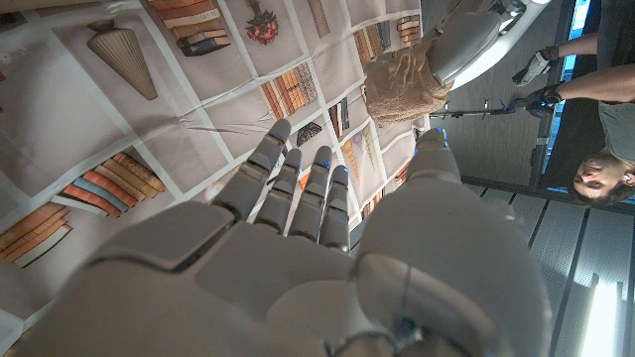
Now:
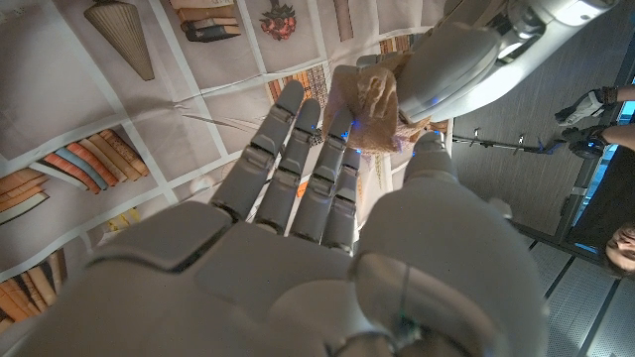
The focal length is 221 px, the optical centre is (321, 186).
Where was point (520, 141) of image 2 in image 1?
[486, 106]
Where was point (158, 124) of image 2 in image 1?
[166, 140]
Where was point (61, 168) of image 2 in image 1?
[79, 198]
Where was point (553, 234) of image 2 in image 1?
[527, 184]
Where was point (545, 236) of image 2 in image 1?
[521, 187]
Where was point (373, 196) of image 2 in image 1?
[369, 177]
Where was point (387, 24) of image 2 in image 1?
[356, 16]
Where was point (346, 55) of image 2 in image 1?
[326, 49]
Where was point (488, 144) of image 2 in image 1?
[458, 114]
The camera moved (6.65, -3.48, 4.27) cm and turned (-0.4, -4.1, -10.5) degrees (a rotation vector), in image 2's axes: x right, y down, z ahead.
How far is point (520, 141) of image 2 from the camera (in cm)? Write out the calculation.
Match in image 1: (486, 106)
Lens distortion: small, but non-square pixels can throw off triangulation
Depth by eye ≈ 157.3 cm
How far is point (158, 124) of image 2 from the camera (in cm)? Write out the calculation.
Match in image 1: (166, 140)
Lens distortion: small
With the camera's turn undone = (166, 140) rotated by (0.4, 4.1, 10.5) degrees = (199, 116)
Disparity in x = 199 − 158 = 41 px
Pixels from centre = 199 − 321 = -122 px
Depth = (focal length × move right − pixels from centre × move ahead) ÷ disparity = (221 × 6.65 − (-122) × 4.27) ÷ 41 = (1469.65 − (-520.94)) ÷ 41 = 1990.59 ÷ 41 = 48.6 cm
